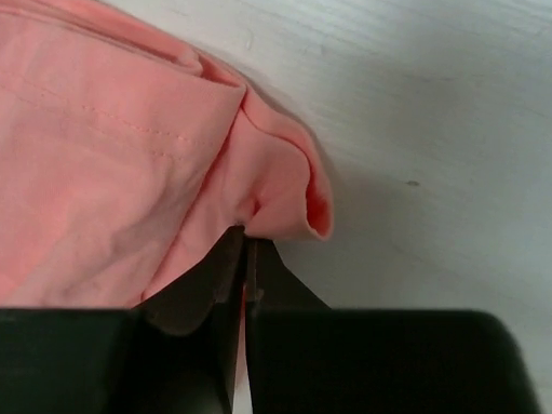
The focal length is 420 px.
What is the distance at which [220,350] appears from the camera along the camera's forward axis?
87mm

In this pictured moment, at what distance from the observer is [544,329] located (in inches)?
5.24

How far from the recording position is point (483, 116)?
11.4 centimetres

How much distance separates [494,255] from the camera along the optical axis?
129 millimetres

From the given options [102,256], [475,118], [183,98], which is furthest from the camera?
[102,256]

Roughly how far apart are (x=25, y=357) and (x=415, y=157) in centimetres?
11.3

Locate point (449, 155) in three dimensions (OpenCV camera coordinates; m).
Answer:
(0.049, -0.015, 0.121)

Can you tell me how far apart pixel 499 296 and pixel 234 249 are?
0.274 ft

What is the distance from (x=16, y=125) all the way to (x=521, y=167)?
0.169 m

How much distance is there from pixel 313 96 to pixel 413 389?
0.344ft

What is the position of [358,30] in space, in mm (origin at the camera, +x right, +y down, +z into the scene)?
(23, -48, 115)

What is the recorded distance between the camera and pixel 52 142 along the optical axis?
153 millimetres

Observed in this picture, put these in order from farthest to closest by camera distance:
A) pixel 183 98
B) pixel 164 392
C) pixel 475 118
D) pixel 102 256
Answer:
pixel 102 256, pixel 183 98, pixel 475 118, pixel 164 392

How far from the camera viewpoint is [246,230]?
145 millimetres

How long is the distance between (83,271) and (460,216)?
0.144m

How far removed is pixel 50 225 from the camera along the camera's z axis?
0.169 metres

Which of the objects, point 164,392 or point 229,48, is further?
point 229,48

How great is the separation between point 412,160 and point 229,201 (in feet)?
0.206

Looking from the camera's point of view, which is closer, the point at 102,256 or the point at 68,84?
the point at 68,84

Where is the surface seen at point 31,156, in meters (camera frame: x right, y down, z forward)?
(-0.094, -0.019, 0.158)

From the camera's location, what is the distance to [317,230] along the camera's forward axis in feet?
0.451

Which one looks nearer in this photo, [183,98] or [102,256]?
[183,98]

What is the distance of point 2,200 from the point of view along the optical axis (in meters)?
0.171
